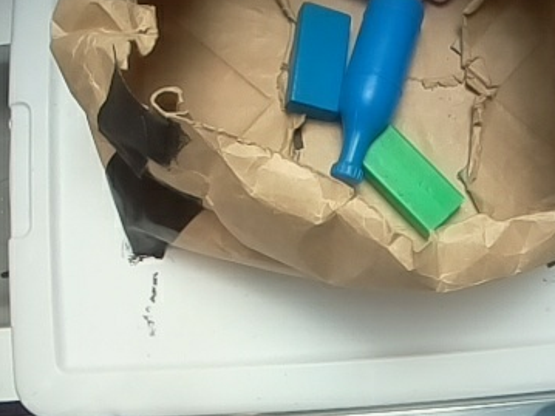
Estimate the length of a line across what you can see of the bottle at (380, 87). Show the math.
True size ≈ 3.3 cm
Edges: (345, 76), (401, 94)
Apparent size = √((401 - 345)² + (94 - 76)²) = 59 px
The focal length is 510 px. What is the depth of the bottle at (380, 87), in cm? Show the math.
Distance from the camera = focal length · true size / apparent size = 510 · 3.3 / 59 = 28.5 cm
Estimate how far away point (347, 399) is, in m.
0.295
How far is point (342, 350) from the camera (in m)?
0.297
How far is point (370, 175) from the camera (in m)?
0.286
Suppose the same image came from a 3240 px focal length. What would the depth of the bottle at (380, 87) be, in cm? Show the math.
Distance from the camera = focal length · true size / apparent size = 3240 · 3.3 / 59 = 181.2 cm
